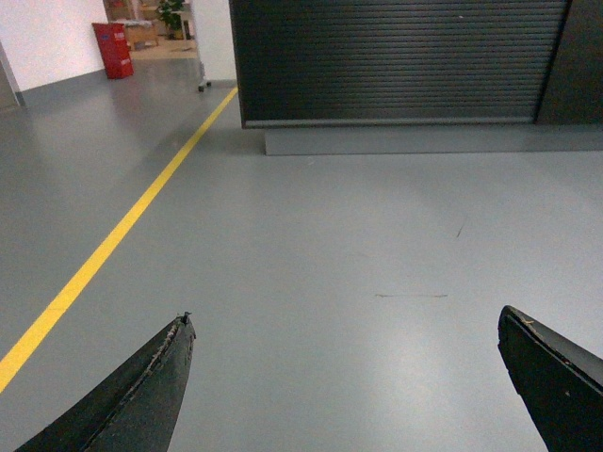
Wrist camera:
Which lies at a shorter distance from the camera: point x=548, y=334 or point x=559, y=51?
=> Comparing point x=548, y=334 with point x=559, y=51, the nearer to the camera is point x=548, y=334.
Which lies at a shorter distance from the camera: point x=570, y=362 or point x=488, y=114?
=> Comparing point x=570, y=362 with point x=488, y=114, the nearer to the camera is point x=570, y=362.
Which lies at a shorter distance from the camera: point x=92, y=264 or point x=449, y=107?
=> Comparing point x=92, y=264 with point x=449, y=107, the nearer to the camera is point x=92, y=264.
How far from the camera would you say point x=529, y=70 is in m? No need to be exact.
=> In this image, the depth of point x=529, y=70 is roughly 1.6m.
